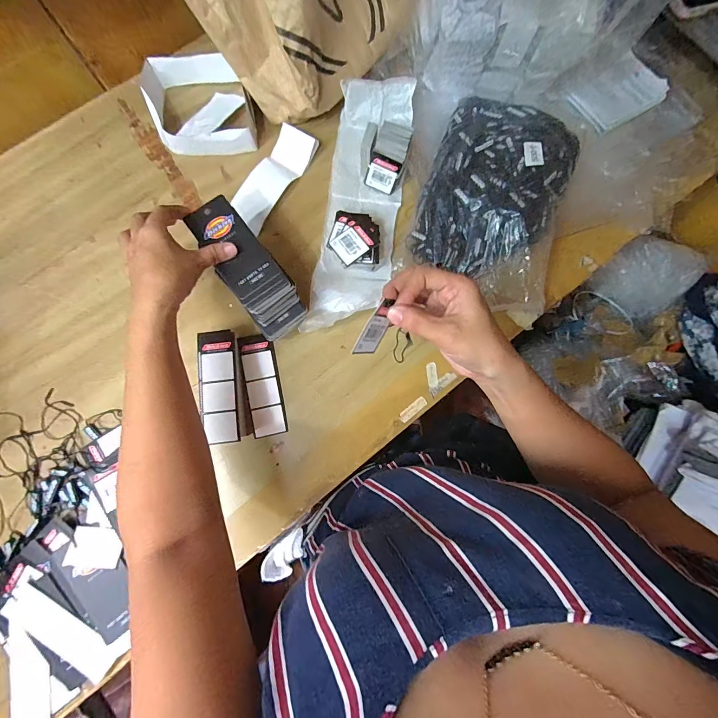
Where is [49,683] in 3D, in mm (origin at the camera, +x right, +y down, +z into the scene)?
(-312, 327, 365)

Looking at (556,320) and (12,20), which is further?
(556,320)

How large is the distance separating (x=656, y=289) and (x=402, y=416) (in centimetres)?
66.4

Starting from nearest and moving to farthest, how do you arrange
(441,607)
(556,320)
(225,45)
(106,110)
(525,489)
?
1. (441,607)
2. (525,489)
3. (225,45)
4. (106,110)
5. (556,320)

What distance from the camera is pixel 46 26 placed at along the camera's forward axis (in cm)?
42.8

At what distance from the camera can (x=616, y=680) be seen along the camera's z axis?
15.2 centimetres

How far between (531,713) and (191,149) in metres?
0.594

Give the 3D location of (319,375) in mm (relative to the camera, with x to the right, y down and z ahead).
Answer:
(-47, 20, 431)

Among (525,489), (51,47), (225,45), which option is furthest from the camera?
(51,47)

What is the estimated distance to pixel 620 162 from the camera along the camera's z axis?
1.535 feet

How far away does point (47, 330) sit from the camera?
439 mm

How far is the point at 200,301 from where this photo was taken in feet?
1.456

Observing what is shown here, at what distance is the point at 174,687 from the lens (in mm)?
189

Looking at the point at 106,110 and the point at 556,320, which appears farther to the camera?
the point at 556,320

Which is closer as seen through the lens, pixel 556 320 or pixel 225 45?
pixel 225 45

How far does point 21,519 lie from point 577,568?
531 mm

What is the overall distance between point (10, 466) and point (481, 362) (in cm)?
51.7

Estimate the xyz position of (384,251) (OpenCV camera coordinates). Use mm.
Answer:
(32, -137, 462)

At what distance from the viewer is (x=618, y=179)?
0.463 m

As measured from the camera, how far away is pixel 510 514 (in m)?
0.225

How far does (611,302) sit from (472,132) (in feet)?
1.727

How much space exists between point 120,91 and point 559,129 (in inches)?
22.75

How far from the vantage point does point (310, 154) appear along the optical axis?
47.0 centimetres
